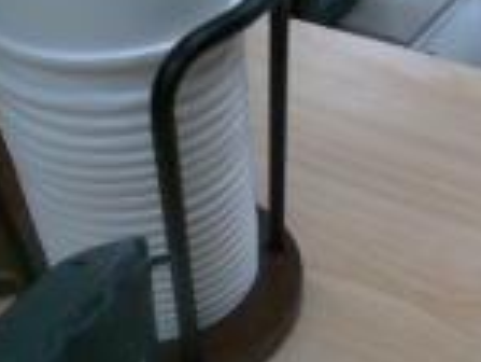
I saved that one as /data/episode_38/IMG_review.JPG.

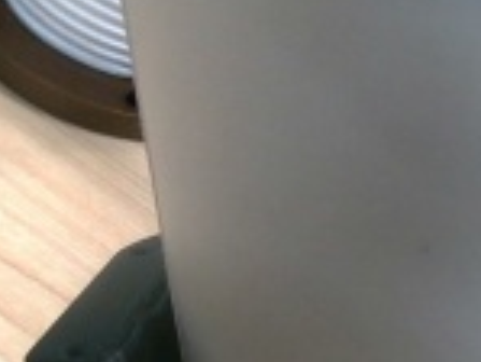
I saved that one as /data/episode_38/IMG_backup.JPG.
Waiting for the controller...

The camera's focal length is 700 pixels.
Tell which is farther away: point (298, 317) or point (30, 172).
point (30, 172)
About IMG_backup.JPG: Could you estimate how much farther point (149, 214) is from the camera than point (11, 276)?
1.5 inches
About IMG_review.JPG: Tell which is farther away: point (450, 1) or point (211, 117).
point (450, 1)
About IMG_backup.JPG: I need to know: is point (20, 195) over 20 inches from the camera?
no
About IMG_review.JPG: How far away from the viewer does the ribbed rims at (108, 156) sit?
7.9 inches
